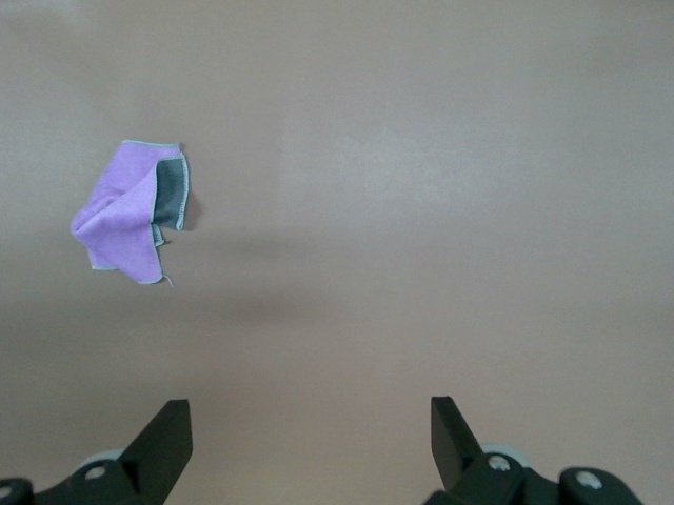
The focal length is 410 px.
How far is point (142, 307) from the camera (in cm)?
60.0
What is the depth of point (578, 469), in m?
0.098
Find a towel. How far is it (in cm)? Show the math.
Position in the image: (139, 195)
Endpoints: (110, 269), (157, 144)
Span in pixels = sqrt((157 - 110)**2 + (269 - 144)**2) = 134 px
Actual span ~ 19.2 cm
Distance from the camera = focal length * actual span / span in pixels = 410 * 19.2 / 134 = 58.7 cm
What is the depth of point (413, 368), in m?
0.624
